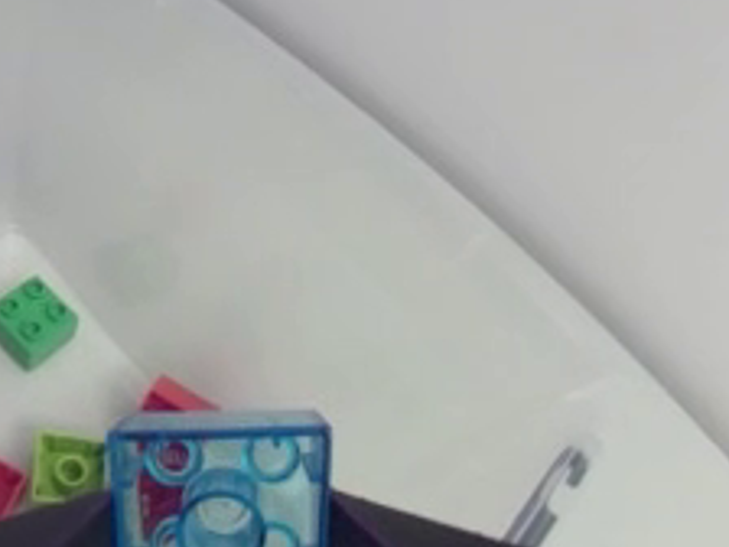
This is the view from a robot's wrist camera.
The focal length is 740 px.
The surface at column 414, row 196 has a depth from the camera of 9.2in.
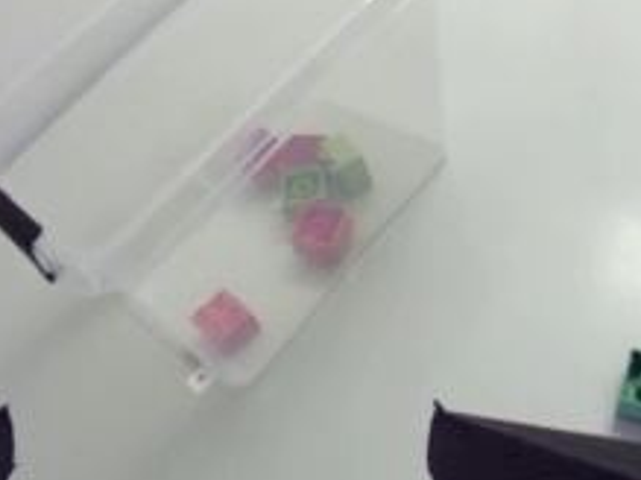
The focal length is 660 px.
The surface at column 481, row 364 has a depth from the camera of 14.8in.
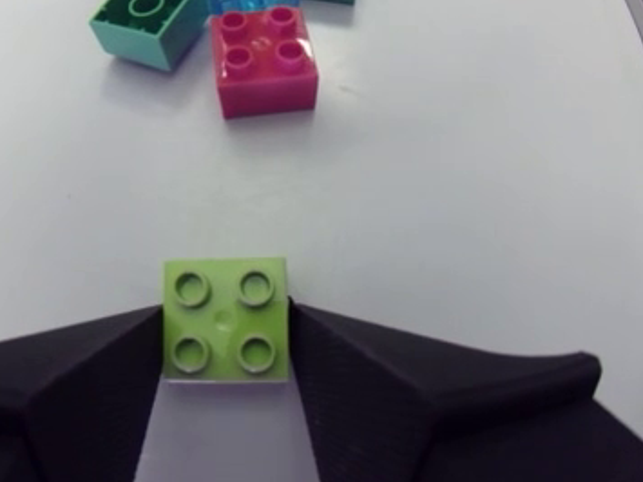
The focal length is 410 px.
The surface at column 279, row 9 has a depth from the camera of 4.8in.
